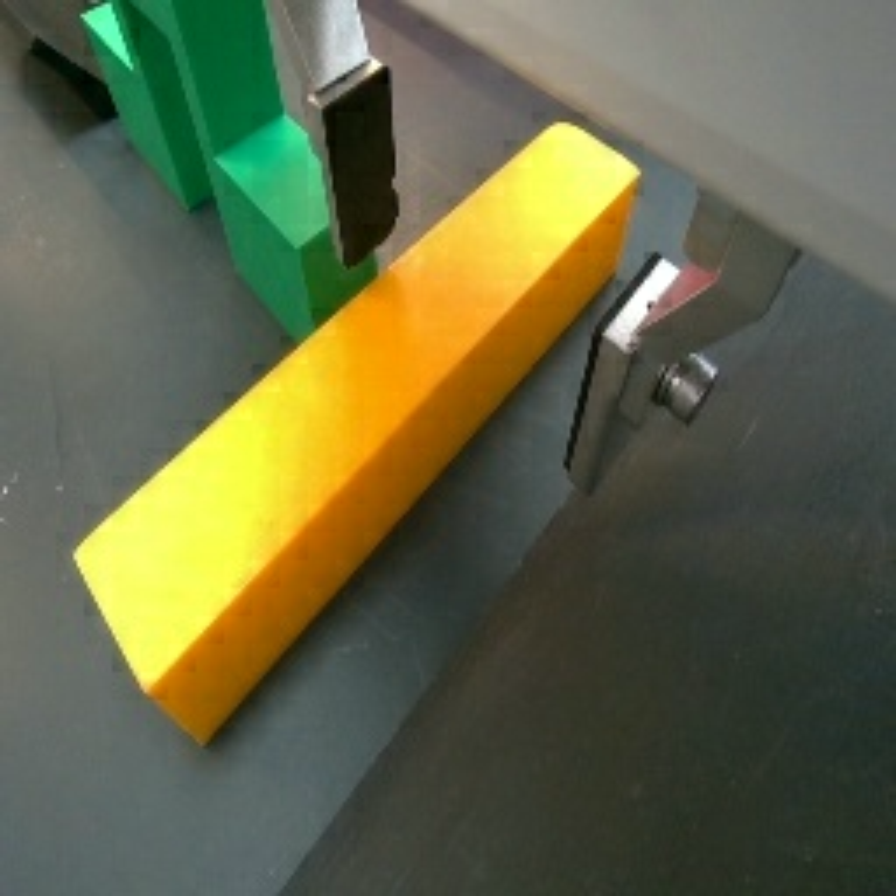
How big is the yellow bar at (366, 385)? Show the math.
Real size ≈ 19.6 cm
Edges: (130, 659), (584, 135)
Apparent size = √((584 - 130)² + (659 - 135)²) = 693 px
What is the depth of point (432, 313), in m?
0.168
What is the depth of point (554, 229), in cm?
18.4
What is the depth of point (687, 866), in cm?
7.6
